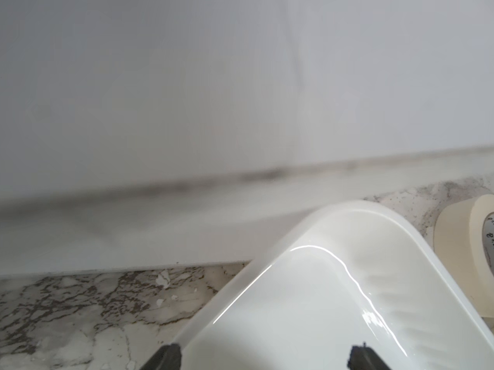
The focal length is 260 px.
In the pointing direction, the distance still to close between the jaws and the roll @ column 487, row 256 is 155 millimetres.
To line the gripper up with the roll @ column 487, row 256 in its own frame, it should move 226 millimetres right and 69 millimetres down.
